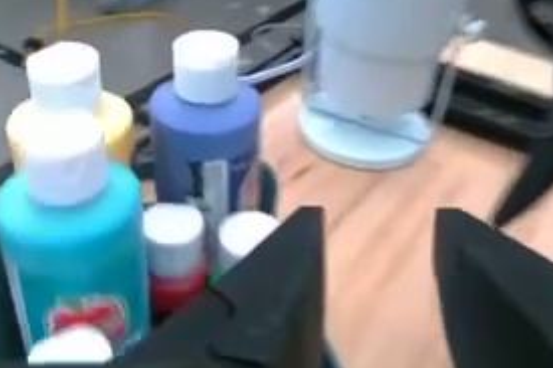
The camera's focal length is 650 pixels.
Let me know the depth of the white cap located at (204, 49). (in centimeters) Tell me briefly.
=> Maybe 27.7 cm.
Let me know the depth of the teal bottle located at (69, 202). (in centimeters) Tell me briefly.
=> Maybe 21.9 cm.
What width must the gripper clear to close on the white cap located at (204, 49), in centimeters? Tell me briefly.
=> Somewhere near 2.7 cm.
